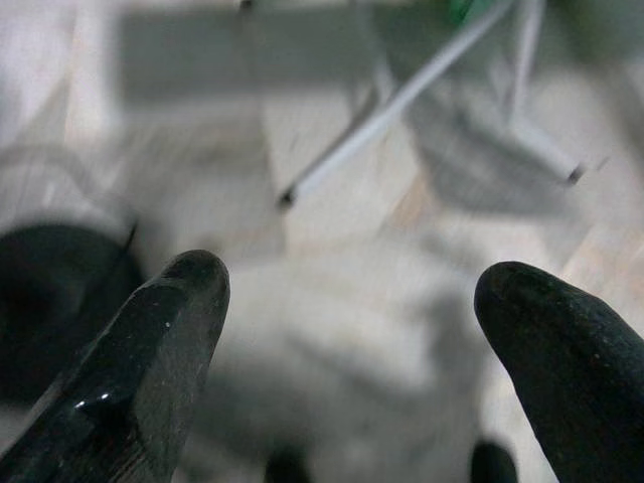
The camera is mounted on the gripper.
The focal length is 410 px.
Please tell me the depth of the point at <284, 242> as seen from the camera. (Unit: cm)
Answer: 70.8 cm
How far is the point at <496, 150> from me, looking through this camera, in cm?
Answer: 81.4 cm
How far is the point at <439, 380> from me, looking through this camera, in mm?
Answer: 652 mm
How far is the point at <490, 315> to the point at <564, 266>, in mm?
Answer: 782 mm
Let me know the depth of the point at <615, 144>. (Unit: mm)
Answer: 840 mm
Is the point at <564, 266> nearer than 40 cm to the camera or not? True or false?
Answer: false
